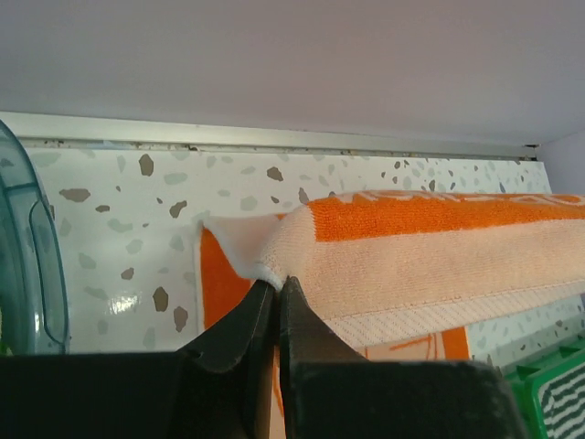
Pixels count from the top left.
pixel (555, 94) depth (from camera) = 18 inches
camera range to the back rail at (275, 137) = 16 inches
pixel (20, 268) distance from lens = 8 inches
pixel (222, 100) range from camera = 13 inches
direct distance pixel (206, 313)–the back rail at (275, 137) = 8 inches
